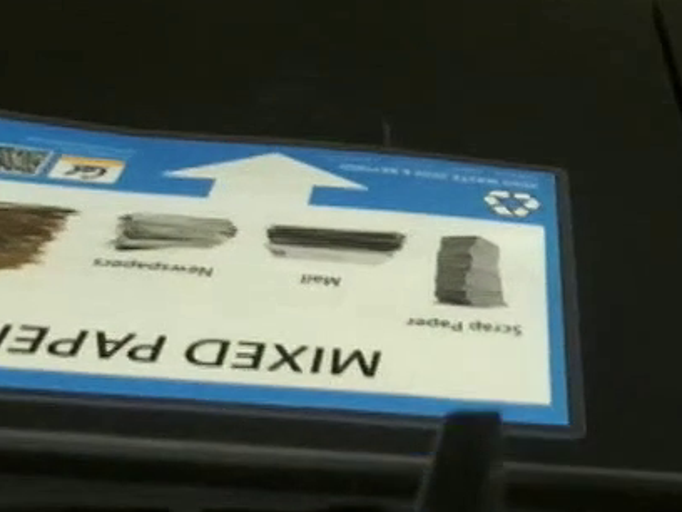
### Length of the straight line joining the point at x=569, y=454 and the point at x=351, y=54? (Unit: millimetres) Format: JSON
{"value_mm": 397}

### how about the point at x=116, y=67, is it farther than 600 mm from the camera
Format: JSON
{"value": true}

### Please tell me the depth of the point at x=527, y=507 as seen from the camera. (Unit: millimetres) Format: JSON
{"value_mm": 430}

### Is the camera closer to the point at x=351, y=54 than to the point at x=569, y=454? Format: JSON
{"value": false}

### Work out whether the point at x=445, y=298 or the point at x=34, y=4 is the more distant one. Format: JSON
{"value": "point at x=34, y=4"}

